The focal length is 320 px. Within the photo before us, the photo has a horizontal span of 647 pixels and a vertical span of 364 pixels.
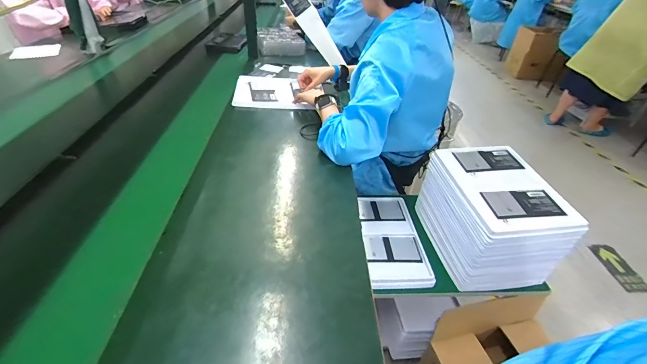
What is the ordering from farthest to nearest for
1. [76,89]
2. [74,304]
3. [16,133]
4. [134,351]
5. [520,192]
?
[76,89], [16,133], [520,192], [74,304], [134,351]

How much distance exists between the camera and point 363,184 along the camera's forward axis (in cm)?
112.2

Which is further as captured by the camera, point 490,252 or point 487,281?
point 487,281

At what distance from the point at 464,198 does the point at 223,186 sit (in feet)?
1.913

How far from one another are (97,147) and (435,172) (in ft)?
3.431

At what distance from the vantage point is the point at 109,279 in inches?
24.06

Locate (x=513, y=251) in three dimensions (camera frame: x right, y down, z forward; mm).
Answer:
(441, 162, 737)

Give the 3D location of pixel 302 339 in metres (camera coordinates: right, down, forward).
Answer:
(-0.031, 0.235, 0.472)

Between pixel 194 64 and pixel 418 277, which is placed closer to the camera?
pixel 418 277

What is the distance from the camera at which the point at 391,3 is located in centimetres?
89.4

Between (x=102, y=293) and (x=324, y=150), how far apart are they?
0.577 meters

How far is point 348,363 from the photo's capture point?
1.454 ft

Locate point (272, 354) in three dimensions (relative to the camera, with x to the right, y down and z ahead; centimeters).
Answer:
(-7.3, 24.7, 45.5)

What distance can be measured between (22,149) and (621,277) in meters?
2.616

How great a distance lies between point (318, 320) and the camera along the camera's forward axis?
49.4 cm

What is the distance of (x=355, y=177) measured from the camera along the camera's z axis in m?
1.122

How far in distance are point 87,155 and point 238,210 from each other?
24.34 inches

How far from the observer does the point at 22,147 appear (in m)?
1.224

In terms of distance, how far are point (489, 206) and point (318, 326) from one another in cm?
50.8

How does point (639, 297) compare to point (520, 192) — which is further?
point (639, 297)

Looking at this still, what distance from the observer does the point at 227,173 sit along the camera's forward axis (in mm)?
760

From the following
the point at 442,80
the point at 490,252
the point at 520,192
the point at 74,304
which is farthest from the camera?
the point at 442,80

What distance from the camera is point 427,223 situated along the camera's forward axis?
97.3 centimetres
